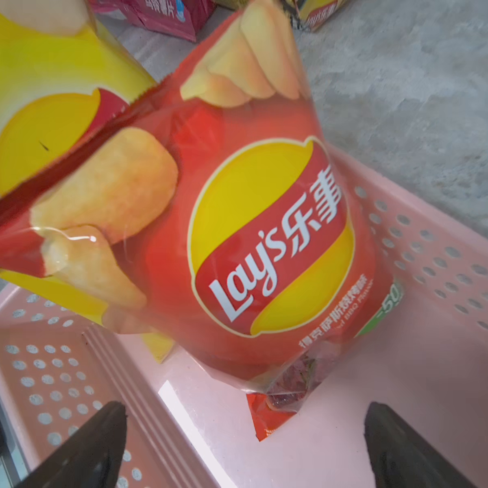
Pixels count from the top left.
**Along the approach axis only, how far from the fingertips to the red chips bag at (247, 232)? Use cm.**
about 4.0 cm

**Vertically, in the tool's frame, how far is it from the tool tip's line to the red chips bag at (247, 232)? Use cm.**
up: 4.7 cm

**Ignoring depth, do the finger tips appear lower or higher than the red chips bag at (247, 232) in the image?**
lower

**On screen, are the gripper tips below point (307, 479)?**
no

